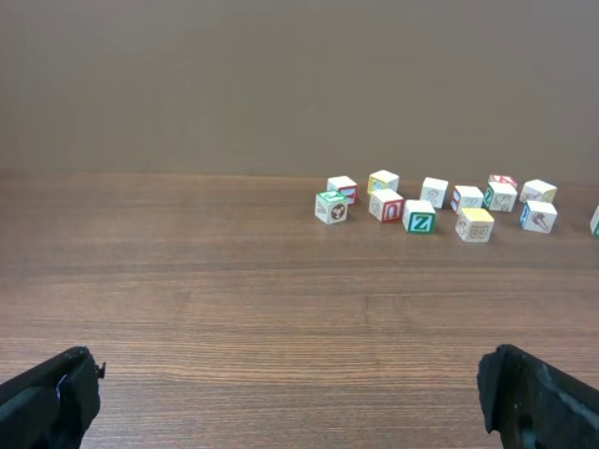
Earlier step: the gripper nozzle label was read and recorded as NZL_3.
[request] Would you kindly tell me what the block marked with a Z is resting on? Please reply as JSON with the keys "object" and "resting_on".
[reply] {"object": "block marked with a Z", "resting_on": "brown wooden surface"}
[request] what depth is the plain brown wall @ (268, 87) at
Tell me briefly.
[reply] Roughly 569mm from the viewpoint.
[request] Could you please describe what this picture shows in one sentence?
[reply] A group of small alphabet blocks sits toward the back right of a brown wooden surface in front of a plain wall, with dark gripper fingers at the lower corners.
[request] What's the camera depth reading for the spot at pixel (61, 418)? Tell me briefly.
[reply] 82mm, roughly.
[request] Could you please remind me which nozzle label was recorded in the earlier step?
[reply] NZL_3
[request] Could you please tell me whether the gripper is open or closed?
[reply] Open
